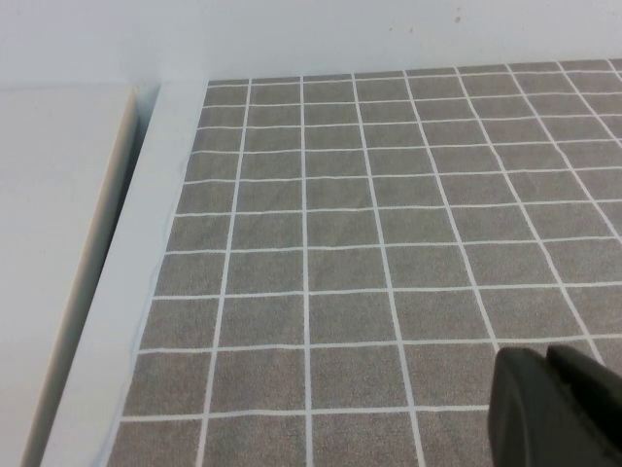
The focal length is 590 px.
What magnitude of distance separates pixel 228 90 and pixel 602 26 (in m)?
0.377

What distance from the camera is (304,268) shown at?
38.6cm

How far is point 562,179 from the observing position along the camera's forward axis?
45.2 centimetres

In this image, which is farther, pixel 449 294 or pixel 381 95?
pixel 381 95

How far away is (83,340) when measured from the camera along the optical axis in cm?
35.1

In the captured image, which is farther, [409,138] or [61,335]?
[409,138]

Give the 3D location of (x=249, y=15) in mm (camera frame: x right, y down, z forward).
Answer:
(-55, -216, 563)

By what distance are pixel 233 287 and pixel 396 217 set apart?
5.11 inches

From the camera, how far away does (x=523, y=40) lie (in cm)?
59.5

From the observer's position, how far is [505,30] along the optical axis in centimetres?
58.7

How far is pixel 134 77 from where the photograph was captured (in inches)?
23.52

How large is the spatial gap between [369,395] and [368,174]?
0.678 feet

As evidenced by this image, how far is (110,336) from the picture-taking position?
1.150 ft

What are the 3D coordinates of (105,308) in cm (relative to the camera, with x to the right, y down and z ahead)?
(-12.6, 4.2, 36.8)

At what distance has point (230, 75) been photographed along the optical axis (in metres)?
0.603

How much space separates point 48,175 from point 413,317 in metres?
0.319

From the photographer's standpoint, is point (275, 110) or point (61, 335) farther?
point (275, 110)

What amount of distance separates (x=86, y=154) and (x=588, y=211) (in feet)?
1.311

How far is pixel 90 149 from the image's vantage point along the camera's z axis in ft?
1.673

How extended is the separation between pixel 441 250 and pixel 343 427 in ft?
0.491

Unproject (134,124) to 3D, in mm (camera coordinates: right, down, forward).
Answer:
(-168, -114, 574)
